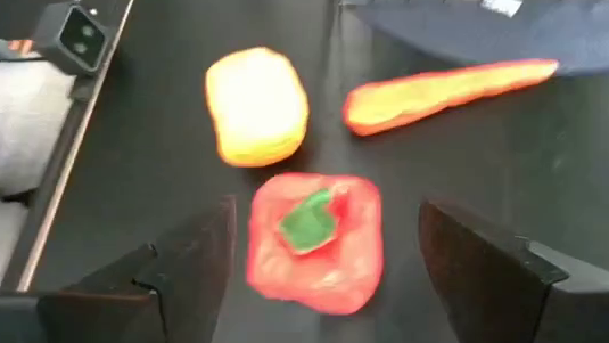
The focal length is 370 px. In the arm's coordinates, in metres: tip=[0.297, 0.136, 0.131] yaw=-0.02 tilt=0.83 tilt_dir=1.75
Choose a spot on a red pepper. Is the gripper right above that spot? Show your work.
Red pepper: at (315, 246)
Spot straight below the gripper: (351, 255)
Error right in the picture ≈ -0.016 m
Error up in the picture ≈ 0.005 m
Picture right, in the arm's axes = (cos(yaw), sin(yaw)) = (cos(-0.02), sin(-0.02)) = (1.000, -0.020)
Picture up, in the arm's axes = (-sin(yaw), cos(yaw)) = (0.020, 1.000)
Move = error right × picture right + error up × picture up = -0.016 × (1.000, -0.020) + 0.005 × (0.020, 1.000) = (-0.016, 0.005) m
Target = tip + move = (0.297, 0.136) + (-0.016, 0.005) = (0.281, 0.141) m
Length of the move = √((-0.016)² + 0.005²) = 0.017 m
Lined up (within 0.02 m)? 0.017 < 0.02, so yes
